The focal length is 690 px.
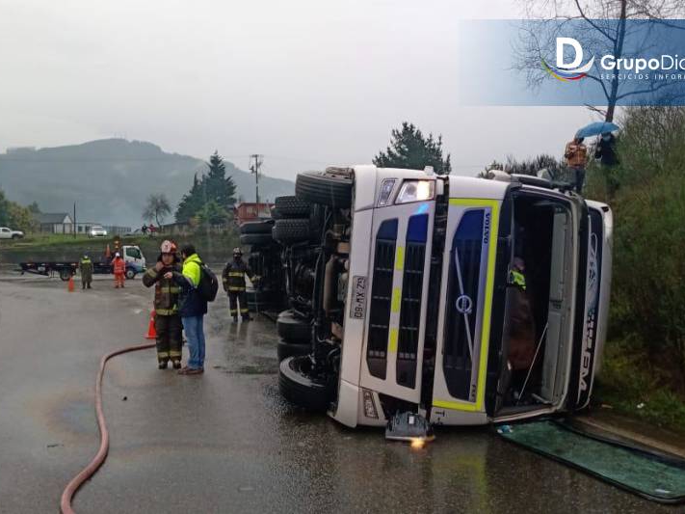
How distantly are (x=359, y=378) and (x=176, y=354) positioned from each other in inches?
168

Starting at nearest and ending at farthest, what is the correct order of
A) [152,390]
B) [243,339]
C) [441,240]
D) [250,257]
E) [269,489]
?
1. [269,489]
2. [441,240]
3. [152,390]
4. [243,339]
5. [250,257]

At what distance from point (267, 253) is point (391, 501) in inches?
418

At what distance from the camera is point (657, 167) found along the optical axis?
1049 cm

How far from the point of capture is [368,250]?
587cm

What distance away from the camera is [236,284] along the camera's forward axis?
14931 millimetres

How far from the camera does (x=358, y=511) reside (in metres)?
4.40

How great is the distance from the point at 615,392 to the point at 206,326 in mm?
9159

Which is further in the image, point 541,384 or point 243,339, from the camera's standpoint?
point 243,339

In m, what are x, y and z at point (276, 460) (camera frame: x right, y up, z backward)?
(-0.53, -1.61, -5.44)

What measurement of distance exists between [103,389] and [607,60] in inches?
489

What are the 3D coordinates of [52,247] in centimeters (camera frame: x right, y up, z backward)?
(-2482, 82, -5866)

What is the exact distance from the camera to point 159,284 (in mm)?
9320

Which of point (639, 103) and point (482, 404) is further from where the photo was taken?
point (639, 103)

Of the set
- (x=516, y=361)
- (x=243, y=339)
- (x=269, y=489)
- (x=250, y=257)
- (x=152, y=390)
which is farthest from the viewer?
(x=250, y=257)

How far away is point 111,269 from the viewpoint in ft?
110

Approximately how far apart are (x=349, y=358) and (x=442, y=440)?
1.06 meters

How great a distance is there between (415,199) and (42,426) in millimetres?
4059

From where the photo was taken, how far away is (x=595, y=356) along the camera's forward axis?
628cm

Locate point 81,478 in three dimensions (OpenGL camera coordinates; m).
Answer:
(-1.86, -1.58, -4.87)

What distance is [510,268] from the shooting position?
5.89m

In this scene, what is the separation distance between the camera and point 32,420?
6.63 meters

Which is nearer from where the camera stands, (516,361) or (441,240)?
(441,240)
